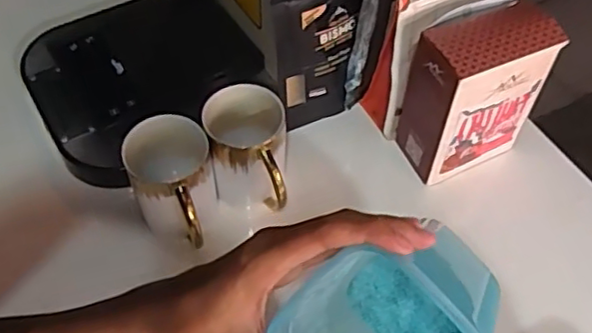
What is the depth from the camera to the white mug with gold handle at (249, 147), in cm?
56.7
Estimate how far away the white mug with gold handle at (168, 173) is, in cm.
54.6
